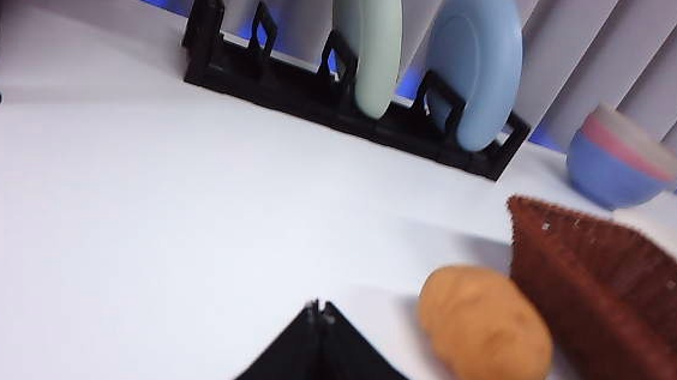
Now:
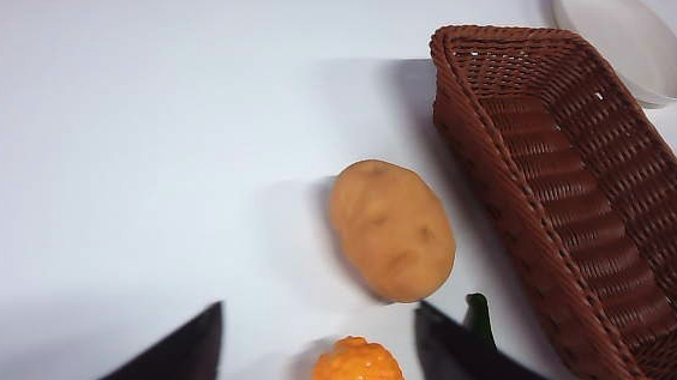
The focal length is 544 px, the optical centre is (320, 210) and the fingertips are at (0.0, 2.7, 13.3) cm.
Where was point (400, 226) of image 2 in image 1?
[496, 305]
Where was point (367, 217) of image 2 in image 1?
[461, 298]
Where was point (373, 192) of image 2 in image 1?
[466, 277]
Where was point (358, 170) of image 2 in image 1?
[449, 268]
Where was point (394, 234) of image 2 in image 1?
[490, 310]
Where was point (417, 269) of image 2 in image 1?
[515, 348]
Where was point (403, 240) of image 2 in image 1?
[500, 318]
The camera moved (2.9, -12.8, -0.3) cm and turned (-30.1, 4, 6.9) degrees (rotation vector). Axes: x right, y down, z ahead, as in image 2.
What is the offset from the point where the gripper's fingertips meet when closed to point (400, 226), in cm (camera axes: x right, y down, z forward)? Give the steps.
Same point in image 1: (496, 305)
Lens distortion: small
Corrected for the turn = (496, 305) rotated by (30.1, -4, -6.9) degrees = (456, -10)
Parallax in y = -10 − 226 = -236 px
Pixels from centre = -10 − 210 = -220 px
Depth = (focal length × move down − pixels from centre × move ahead) ÷ parallax = (544 × (-12.8) − (-220) × (-0.3)) ÷ (-236) = (-6963.2 − 66) ÷ (-236) = -7029.2 ÷ (-236) = 29.8 cm
Right of the camera = (x − centre x) × depth ÷ focal length = (400 − 320) × 29.8 ÷ 544 = 4.4 cm
Down from the camera = (y − centre y) × depth ÷ focal length = (226 − 210) × 29.8 ÷ 544 = 0.9 cm
From the fingertips = (right, down, depth) − fingertips = (4.4, 0.9, 29.8) − (0.0, 2.7, 13.3) = (4.4, -1.8, 16.5) cm
Between the fingers? no
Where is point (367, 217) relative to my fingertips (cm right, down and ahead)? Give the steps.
Same point in image 1: (461, 298)
Lens distortion: small
Corrected for the turn = (461, 298) rotated by (30.1, -4, -6.9) degrees = (420, -13)
Parallax in y = -13 − 217 = -230 px
Pixels from centre = -13 − 210 = -223 px
Depth = (focal length × move down − pixels from centre × move ahead) ÷ parallax = (544 × (-12.8) − (-223) × (-0.3)) ÷ (-230) = (-6963.2 − 66.9) ÷ (-230) = -7030.1 ÷ (-230) = 30.6 cm
Right of the camera = (x − centre x) × depth ÷ focal length = (367 − 320) × 30.6 ÷ 544 = 2.6 cm
Down from the camera = (y − centre y) × depth ÷ focal length = (217 − 210) × 30.6 ÷ 544 = 0.4 cm
From the fingertips = (right, down, depth) − fingertips = (2.6, 0.4, 30.6) − (0.0, 2.7, 13.3) = (2.6, -2.3, 17.3) cm
Between the fingers? no
